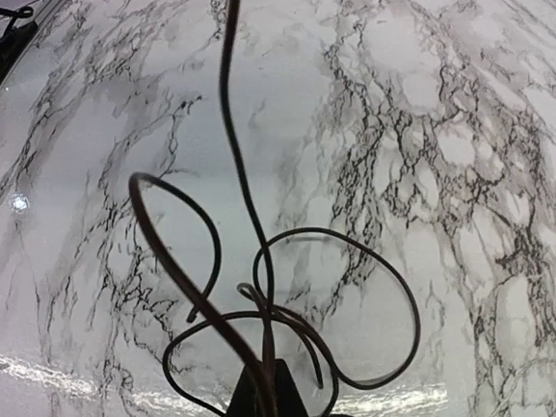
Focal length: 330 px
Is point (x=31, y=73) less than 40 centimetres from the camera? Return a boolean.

True

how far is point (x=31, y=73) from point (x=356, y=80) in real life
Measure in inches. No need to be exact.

11 inches

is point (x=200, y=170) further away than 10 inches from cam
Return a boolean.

False

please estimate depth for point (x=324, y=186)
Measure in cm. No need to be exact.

15 centimetres

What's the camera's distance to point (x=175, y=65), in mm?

203 millimetres

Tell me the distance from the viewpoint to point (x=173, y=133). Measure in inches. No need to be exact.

7 inches

